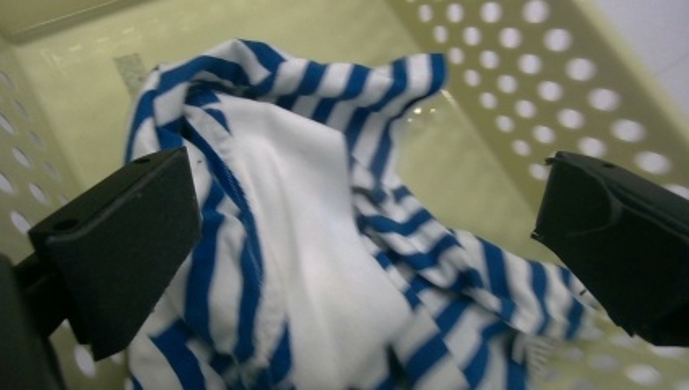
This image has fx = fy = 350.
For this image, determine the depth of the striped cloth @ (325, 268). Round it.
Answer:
About 13 cm.
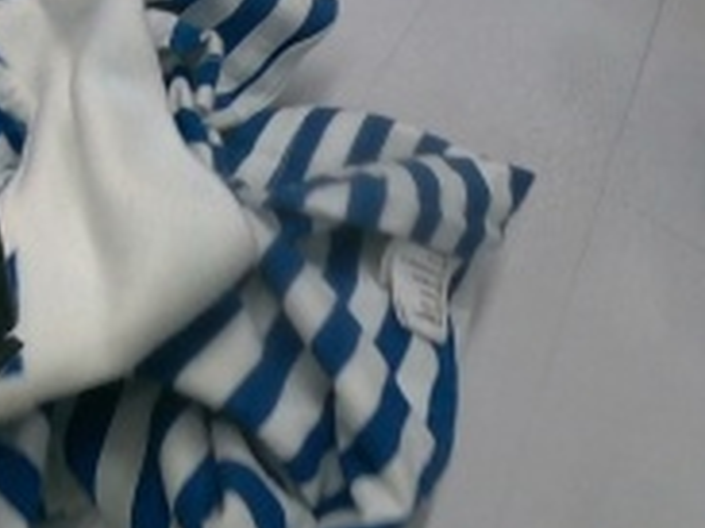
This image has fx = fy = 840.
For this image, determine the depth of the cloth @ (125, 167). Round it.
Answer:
About 17 cm.
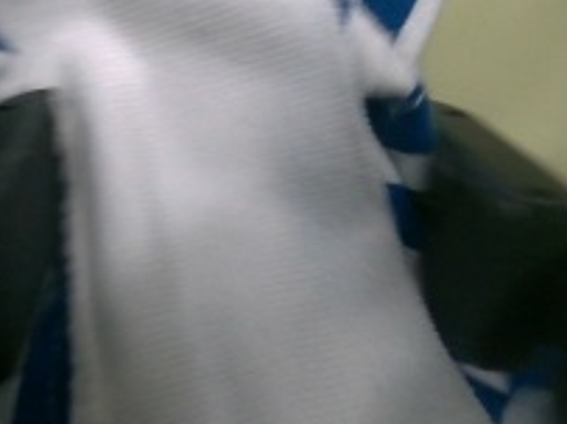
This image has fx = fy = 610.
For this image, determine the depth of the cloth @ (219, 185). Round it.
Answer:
About 10 cm.
